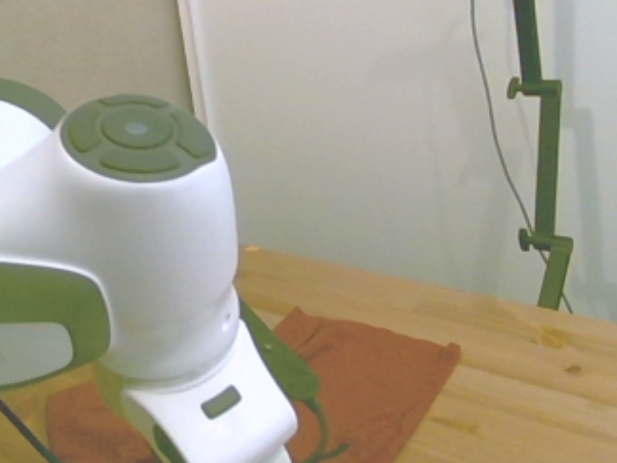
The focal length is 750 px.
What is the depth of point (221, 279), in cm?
37.4
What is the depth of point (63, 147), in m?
0.34
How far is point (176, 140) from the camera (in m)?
0.34
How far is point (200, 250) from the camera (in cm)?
35.1
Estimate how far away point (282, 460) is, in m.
0.41
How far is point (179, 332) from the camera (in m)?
0.38
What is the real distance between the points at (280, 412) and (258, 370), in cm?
2.6
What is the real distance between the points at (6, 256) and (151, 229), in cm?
6.5
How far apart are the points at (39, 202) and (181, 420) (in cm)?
14.3
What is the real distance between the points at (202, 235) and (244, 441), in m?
0.12
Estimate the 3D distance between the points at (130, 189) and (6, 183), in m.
0.06
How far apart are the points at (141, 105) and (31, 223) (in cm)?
7.6
